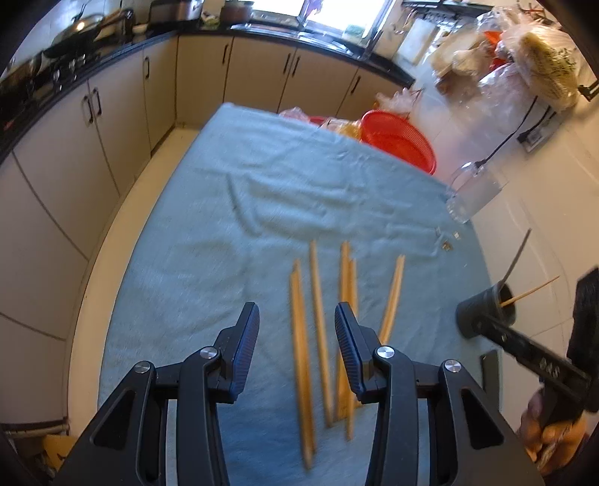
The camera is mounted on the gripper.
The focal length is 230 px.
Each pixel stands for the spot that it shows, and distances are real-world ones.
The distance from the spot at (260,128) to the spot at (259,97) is 107cm.
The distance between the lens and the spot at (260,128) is 41cm.
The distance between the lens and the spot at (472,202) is 44cm.
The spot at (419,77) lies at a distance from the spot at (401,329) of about 140cm.
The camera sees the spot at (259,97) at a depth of 120cm.
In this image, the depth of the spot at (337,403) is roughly 22cm.
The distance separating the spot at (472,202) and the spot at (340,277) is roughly 43cm.
